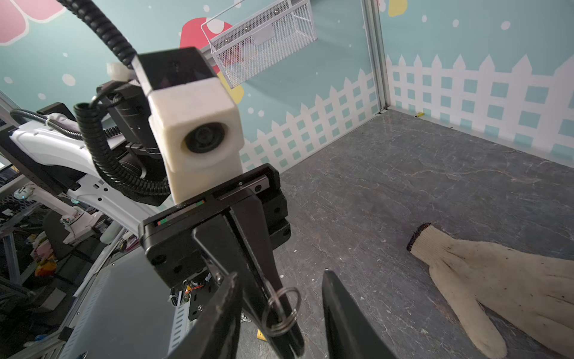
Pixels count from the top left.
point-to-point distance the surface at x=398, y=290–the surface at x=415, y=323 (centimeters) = 4.5
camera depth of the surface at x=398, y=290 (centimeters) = 33.1
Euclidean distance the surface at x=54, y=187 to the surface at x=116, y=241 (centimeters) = 68.5
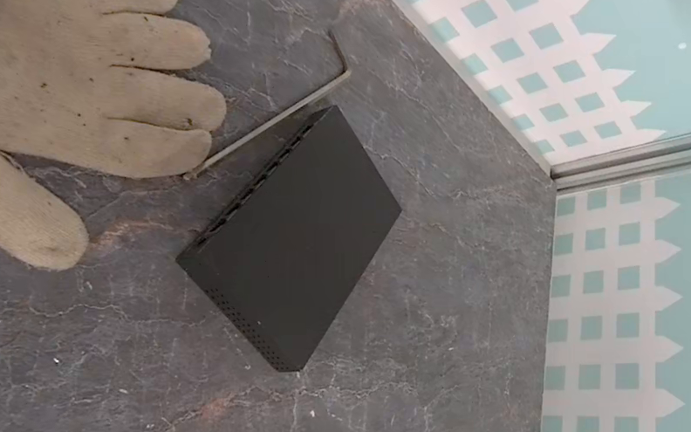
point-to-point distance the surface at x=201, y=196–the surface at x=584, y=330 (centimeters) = 52.7
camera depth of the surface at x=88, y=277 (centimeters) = 35.1
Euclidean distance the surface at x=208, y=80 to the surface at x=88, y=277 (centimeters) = 14.1
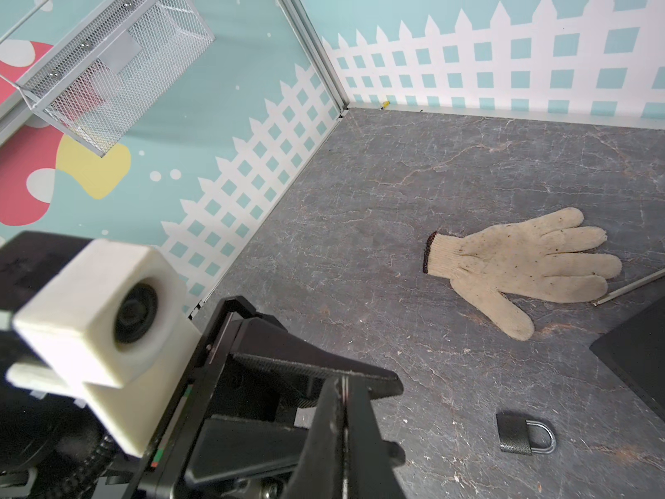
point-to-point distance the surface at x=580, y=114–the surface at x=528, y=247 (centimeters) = 26.2
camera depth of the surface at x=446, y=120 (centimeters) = 55.0
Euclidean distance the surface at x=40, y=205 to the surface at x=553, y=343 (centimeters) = 79.8
